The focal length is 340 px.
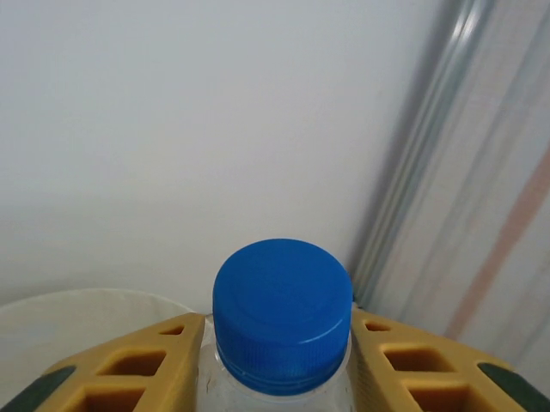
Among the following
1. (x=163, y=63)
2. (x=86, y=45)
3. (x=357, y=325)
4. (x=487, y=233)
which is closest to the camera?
(x=357, y=325)

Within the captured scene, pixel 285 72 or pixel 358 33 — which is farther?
pixel 358 33

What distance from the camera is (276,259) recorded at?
8.3 cm

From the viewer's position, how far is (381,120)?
78.1cm

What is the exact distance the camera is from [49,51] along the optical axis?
394 mm

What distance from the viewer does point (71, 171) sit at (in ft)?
1.526

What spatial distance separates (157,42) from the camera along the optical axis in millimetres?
451

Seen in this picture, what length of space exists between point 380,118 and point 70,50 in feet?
2.036

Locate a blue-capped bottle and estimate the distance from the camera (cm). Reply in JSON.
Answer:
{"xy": [282, 318], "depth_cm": 6.9}

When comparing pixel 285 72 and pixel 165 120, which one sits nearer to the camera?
pixel 165 120

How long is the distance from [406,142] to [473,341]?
1.556 feet

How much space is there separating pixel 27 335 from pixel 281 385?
13.72 inches

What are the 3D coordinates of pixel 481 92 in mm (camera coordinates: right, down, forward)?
(434, -231, 684)

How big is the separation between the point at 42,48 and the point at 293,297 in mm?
465

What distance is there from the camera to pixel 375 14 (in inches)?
24.92

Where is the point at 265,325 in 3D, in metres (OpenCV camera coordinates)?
(-0.001, 0.025, 0.067)

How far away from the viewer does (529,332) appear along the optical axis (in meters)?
0.643

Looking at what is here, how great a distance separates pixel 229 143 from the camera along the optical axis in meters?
0.585
